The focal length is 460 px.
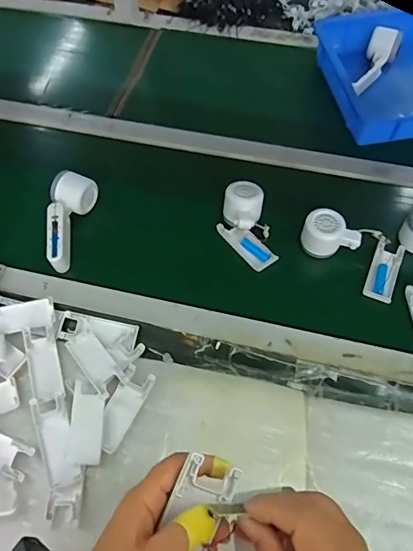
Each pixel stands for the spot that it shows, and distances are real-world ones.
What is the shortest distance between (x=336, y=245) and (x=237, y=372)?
24.4cm

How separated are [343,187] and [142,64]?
50.2 centimetres

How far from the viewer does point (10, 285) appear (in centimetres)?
66.5

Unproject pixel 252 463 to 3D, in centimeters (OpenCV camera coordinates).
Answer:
(5.4, 22.2, 53.6)

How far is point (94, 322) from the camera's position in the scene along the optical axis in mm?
626

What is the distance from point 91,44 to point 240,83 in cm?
38.2

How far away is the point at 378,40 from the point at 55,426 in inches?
34.32

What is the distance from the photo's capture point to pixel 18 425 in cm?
56.0

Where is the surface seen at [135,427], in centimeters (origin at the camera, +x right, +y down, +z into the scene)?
(-8.9, 19.0, 56.7)

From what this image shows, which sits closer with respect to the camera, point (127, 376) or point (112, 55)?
point (127, 376)

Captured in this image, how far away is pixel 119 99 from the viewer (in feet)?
2.925

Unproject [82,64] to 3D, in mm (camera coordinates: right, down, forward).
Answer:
(-287, -488, 1056)

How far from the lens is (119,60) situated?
3.414 feet

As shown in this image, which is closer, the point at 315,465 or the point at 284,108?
the point at 315,465

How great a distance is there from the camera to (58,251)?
26.14 inches

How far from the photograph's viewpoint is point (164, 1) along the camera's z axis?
1.044m

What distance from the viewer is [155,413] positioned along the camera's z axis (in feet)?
1.893

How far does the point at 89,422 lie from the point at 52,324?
0.484ft

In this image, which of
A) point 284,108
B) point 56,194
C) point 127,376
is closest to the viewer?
point 127,376

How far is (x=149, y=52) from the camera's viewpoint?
3.152 ft

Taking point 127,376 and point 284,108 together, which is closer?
point 127,376

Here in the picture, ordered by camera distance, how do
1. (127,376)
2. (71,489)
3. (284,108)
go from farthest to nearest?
(284,108) > (127,376) > (71,489)

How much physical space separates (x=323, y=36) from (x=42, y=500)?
921 millimetres
